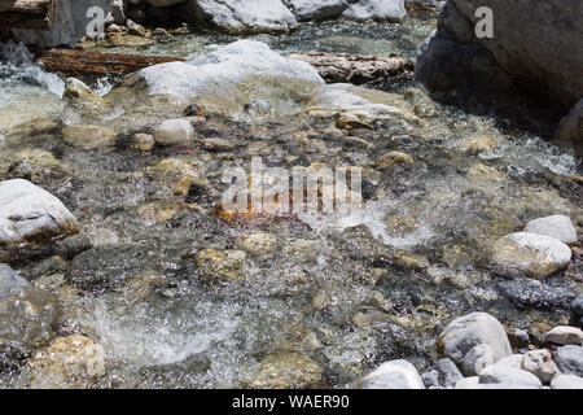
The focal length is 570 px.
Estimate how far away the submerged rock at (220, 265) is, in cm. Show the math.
Edges: (194, 259), (245, 261)
True size ≈ 31.6 cm
Size in the image = sqrt((245 - 194)^2 + (261 - 259)^2) = 51 px
Distance = focal length * true size / size in the image = 570 * 31.6 / 51 = 353.2 cm
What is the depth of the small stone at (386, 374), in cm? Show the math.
Edges: (355, 385), (424, 385)
True size ≈ 31.4 cm
Size in the image = 424 - 355 = 69 px
Distance = focal length * true size / size in the image = 570 * 31.4 / 69 = 259.4 cm
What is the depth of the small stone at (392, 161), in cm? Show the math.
Edges: (375, 165), (411, 157)
True size ≈ 33.8 cm
Size in the image = sqrt((411 - 375)^2 + (165 - 157)^2) = 37 px
Distance = focal length * true size / size in the image = 570 * 33.8 / 37 = 520.7 cm
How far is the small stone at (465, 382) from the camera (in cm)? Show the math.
Edges: (455, 383), (479, 382)
True size ≈ 10.6 cm
Size in the image = sqrt((479 - 455)^2 + (383 - 382)^2) = 24 px
Distance = focal length * true size / size in the image = 570 * 10.6 / 24 = 251.8 cm
